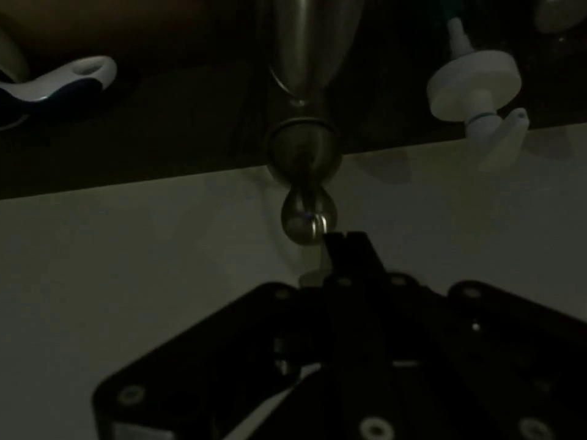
Between the surface at 206,229 and the surface at 479,95, the one lying at greater depth is the surface at 206,229.
The z-distance from the camera to the surface at 254,247 is 400 mm.
In camera coordinates, the surface at 568,115 has a depth of 402 mm.
In this image, the depth of the surface at 81,76 is roughly 371 mm.
